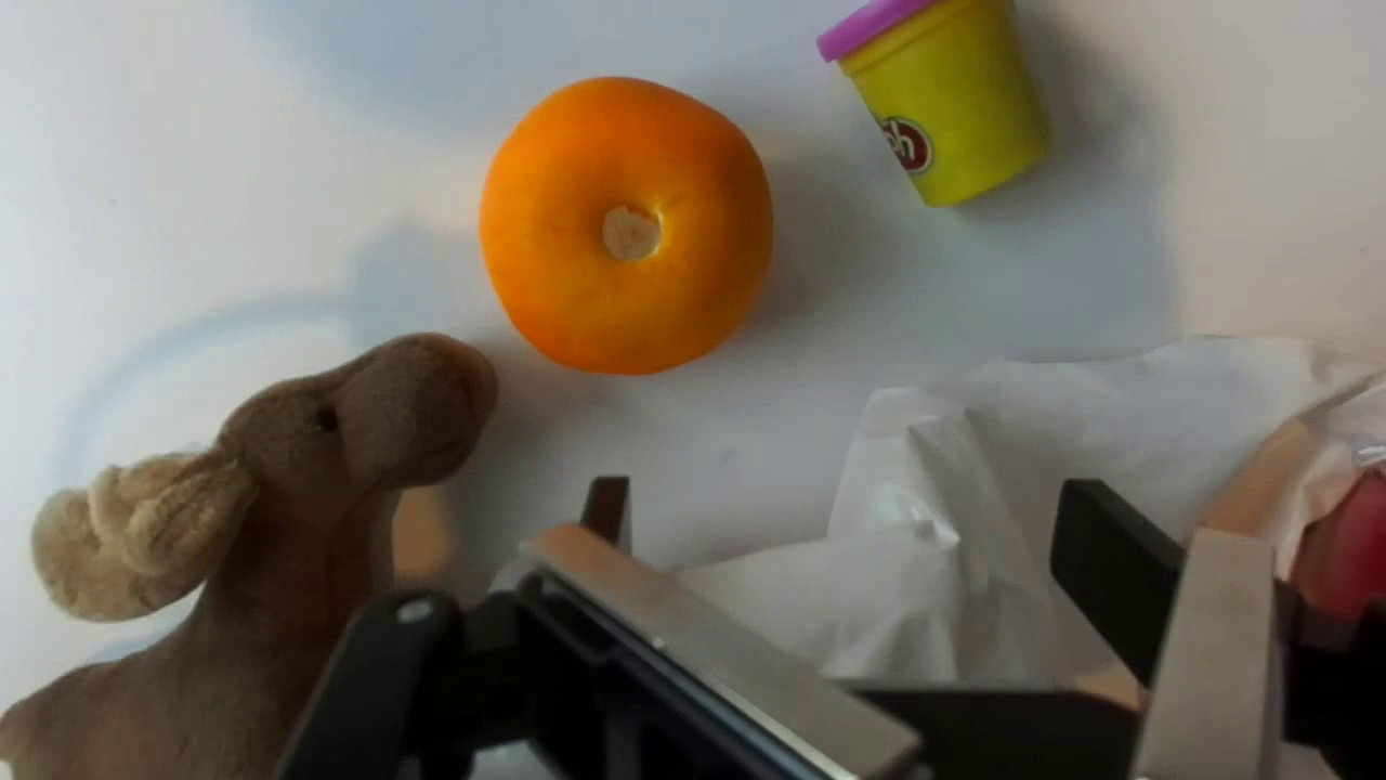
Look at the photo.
Measured across, the orange fruit comes to 76 millimeters.
Judging by eye, the orange fruit is 202 millimeters from the camera.
